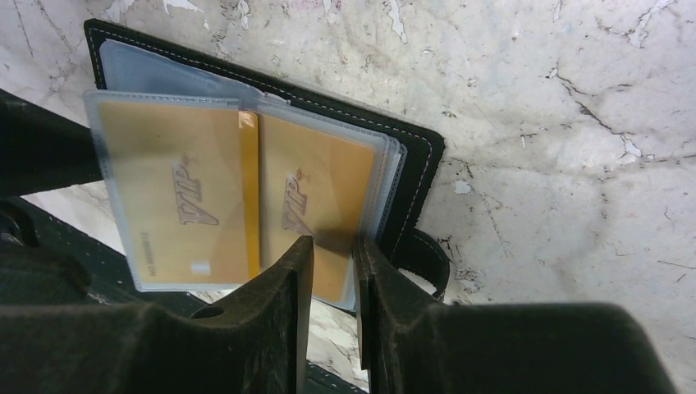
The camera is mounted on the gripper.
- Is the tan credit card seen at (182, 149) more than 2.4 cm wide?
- Yes.
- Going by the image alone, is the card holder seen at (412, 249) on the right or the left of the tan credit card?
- Right.
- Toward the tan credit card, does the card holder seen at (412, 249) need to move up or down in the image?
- Up.
